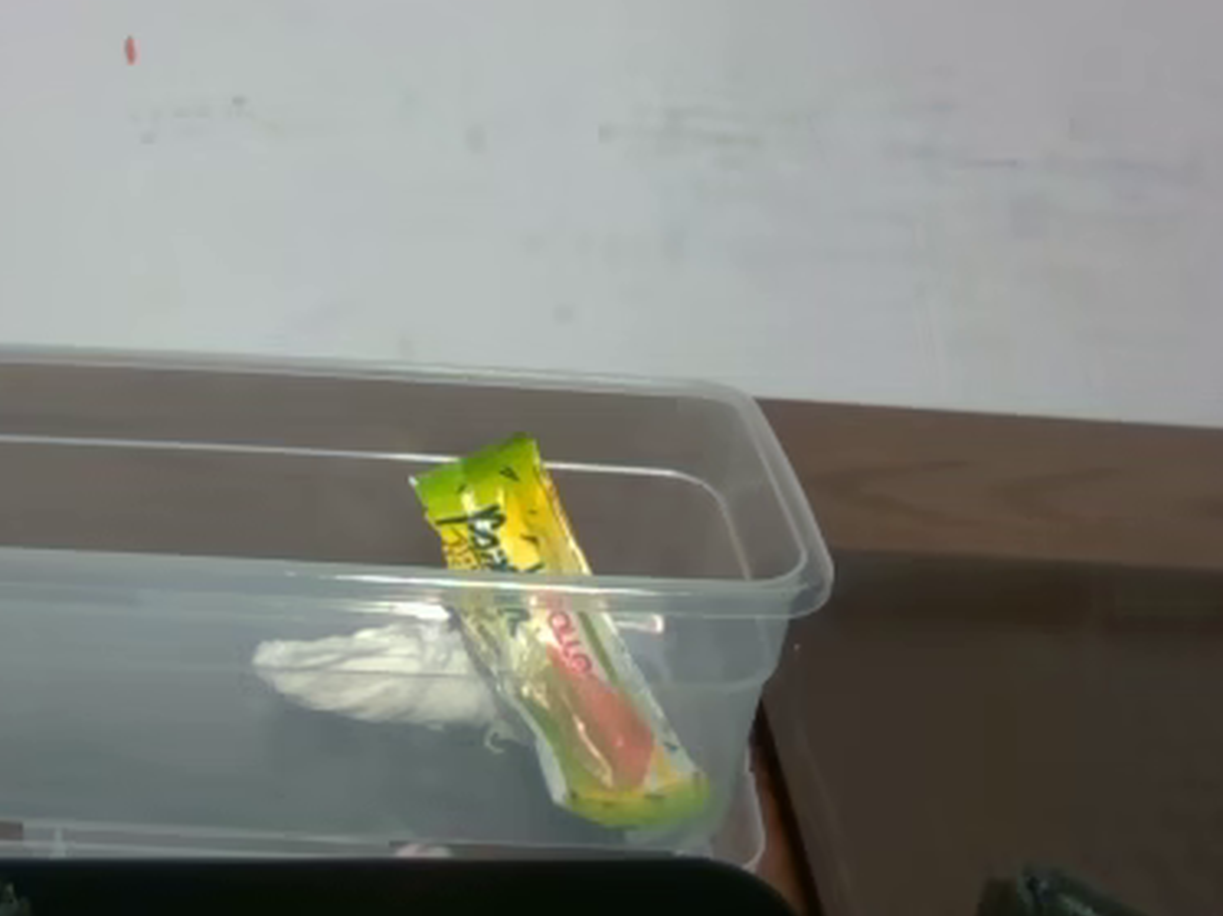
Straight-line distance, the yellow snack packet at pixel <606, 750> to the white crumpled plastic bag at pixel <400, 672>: 6.0 cm.
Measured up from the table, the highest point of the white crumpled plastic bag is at 9.0 cm.
